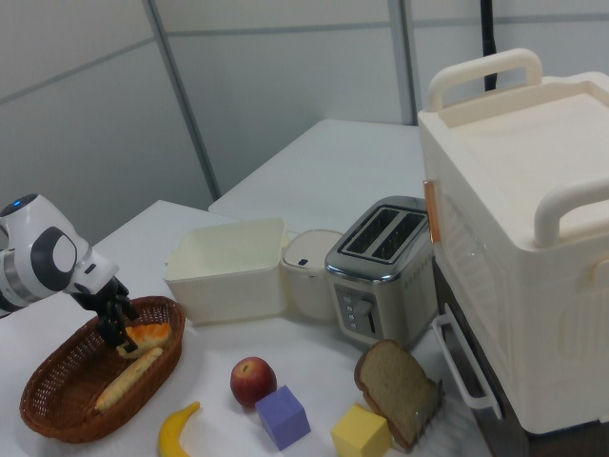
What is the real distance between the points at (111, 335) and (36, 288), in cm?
20.3
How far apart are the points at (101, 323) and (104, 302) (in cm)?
3.8
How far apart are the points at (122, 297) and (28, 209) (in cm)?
27.9
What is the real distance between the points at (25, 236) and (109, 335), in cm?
24.9
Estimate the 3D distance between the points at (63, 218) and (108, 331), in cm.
22.2
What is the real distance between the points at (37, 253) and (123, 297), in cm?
27.5
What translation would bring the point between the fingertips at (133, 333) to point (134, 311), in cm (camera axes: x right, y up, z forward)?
-0.6, 4.0, 2.5
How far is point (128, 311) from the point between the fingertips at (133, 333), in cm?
4.9
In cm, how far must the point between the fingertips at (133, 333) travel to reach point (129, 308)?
5.2
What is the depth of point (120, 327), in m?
1.077
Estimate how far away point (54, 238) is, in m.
0.917
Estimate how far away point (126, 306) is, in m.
1.163
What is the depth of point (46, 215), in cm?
94.2
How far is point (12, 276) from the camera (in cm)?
87.4
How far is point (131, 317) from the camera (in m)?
1.181
